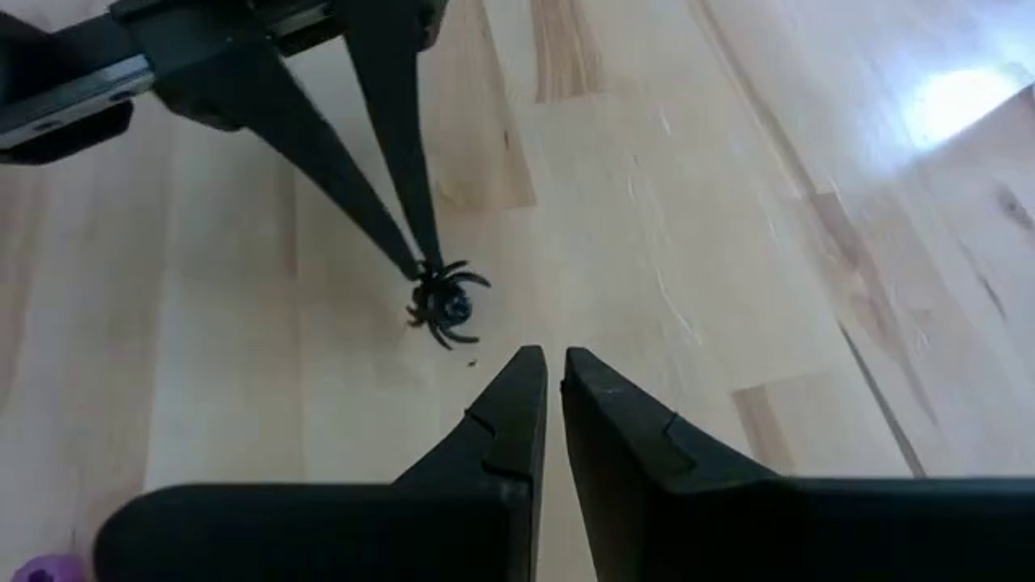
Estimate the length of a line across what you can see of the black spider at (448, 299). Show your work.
Physical size ≈ 2.8 cm
Edges: (439, 341), (457, 262)
Size in the image = √((457 - 439)² + (341 - 262)²) = 81 px
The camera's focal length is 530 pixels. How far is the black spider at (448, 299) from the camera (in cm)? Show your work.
Depth = focal length × physical size / size in the image = 530 × 2.8 / 81 = 18.3 cm
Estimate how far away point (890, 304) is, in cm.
17.5
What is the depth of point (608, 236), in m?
0.187
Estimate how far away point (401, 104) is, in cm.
14.1
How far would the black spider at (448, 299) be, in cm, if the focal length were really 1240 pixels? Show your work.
Depth = focal length × physical size / size in the image = 1240 × 2.8 / 81 = 42.9 cm
